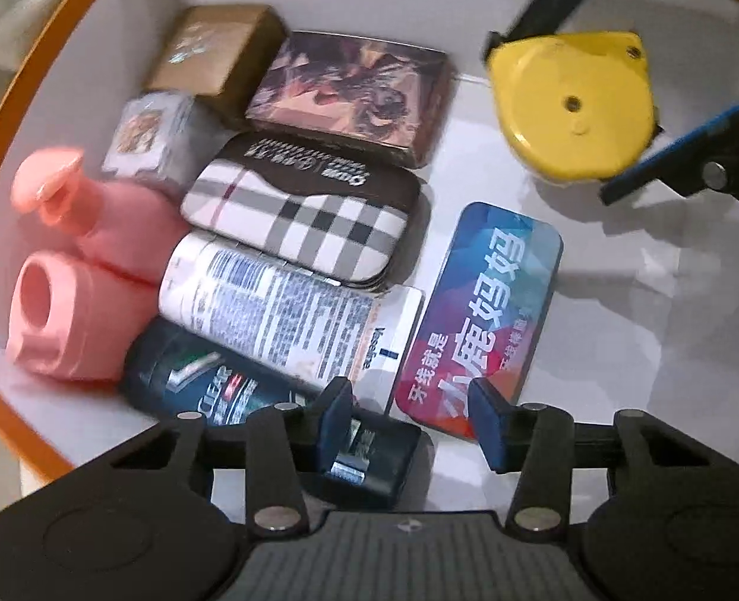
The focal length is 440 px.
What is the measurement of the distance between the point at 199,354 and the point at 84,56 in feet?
0.56

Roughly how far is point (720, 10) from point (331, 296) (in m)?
0.22

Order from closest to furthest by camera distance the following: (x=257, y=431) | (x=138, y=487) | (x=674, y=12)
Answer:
1. (x=138, y=487)
2. (x=257, y=431)
3. (x=674, y=12)

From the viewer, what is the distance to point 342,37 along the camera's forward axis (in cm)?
21.5

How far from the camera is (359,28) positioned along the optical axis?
0.699 feet

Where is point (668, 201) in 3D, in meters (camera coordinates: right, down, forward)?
(0.162, -0.055, 0.205)

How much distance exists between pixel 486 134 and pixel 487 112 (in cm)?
1.4

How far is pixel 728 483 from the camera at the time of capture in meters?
0.06

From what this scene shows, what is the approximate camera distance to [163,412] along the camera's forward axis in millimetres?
216

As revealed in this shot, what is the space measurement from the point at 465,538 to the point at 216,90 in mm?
232

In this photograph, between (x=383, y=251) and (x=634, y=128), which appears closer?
(x=634, y=128)

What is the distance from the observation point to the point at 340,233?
0.21 meters

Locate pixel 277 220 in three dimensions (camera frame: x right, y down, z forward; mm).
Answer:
(-45, -39, 215)

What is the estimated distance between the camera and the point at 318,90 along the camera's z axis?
0.21m

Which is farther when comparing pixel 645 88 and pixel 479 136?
pixel 479 136

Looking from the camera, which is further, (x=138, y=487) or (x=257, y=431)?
(x=257, y=431)

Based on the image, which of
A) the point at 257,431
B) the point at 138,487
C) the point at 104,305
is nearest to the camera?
the point at 138,487

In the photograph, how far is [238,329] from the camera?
21.8 cm

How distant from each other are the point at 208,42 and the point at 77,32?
0.08 meters

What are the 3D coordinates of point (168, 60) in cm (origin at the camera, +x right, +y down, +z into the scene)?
(-12.1, -13.7, 21.9)

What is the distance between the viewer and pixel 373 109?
0.21m

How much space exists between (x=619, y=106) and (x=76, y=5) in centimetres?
25.5

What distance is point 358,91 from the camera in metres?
0.21
